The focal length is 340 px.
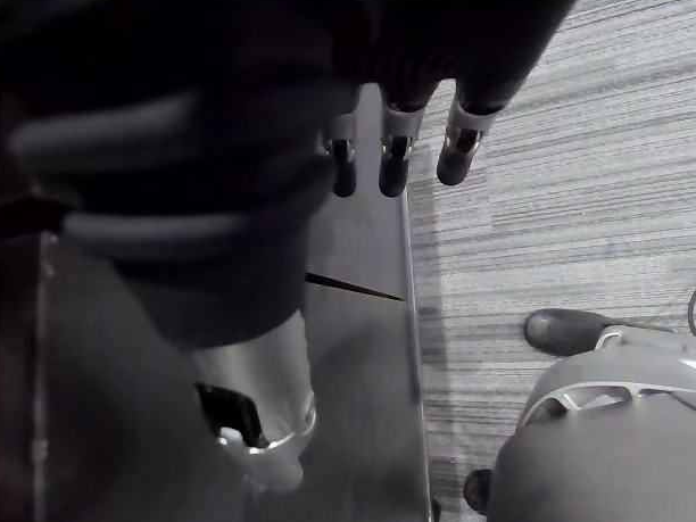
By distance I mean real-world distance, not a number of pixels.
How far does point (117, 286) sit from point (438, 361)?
0.572 metres

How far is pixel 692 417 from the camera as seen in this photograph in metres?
0.164

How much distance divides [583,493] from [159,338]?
0.588 ft

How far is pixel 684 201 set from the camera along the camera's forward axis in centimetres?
49.6

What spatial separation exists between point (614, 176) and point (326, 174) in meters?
0.618

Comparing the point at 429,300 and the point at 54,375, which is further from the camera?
the point at 429,300

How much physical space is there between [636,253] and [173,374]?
24.67 inches

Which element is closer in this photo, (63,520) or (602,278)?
(63,520)

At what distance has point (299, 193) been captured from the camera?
0.201 feet

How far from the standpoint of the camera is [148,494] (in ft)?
0.240

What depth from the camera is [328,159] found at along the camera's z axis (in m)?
0.069

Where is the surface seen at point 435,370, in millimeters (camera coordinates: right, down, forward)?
(149, 187, 581)

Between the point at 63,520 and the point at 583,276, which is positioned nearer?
the point at 63,520

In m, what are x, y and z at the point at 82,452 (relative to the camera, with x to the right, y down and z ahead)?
(-0.051, 0.037, 0.063)

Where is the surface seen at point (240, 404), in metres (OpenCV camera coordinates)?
(-0.026, 0.035, 0.082)

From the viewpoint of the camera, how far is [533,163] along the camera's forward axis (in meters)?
0.561

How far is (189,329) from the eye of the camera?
7.1cm

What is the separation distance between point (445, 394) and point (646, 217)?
398mm

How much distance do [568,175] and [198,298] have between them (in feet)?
2.038

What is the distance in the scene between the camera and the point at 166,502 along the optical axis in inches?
3.01

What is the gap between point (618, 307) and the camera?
503 mm

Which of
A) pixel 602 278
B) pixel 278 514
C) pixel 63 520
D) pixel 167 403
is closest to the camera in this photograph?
pixel 63 520

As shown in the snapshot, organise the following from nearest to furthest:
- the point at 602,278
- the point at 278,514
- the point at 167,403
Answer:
the point at 167,403 < the point at 278,514 < the point at 602,278
